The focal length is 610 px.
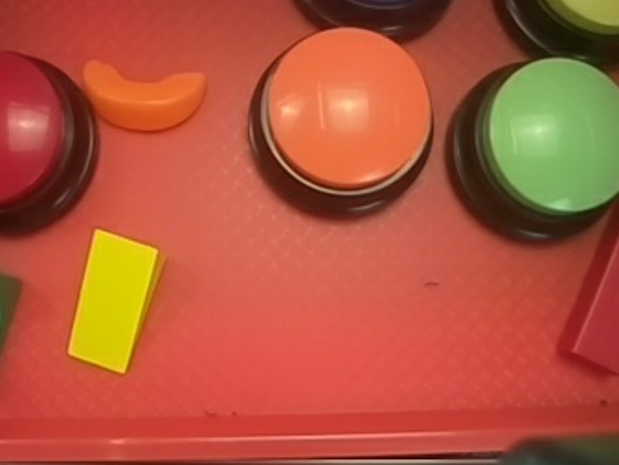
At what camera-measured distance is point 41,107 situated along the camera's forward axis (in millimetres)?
261

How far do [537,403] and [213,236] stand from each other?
177 mm

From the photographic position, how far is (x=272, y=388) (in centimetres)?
28.0

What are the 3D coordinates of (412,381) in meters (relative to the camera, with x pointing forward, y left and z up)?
(0.288, -0.050, -0.070)

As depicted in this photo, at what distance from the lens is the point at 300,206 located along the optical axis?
296 millimetres

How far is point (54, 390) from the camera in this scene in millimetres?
268

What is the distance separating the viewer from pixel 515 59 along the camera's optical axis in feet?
1.068

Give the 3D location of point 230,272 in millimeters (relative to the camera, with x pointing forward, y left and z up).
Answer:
(287, 37, -19)

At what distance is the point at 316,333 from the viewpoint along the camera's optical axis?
0.941 feet

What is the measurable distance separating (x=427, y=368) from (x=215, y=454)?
0.108 metres

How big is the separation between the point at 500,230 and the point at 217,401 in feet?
0.529

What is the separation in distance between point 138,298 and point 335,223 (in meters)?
0.100

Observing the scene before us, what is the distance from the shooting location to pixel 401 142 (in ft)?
0.905

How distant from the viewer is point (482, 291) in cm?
30.0

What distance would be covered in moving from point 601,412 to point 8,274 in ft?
0.966

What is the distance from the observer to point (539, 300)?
0.303 meters

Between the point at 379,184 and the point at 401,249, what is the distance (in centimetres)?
3.8

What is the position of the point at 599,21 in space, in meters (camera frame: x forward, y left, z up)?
(0.305, -0.138, 0.101)
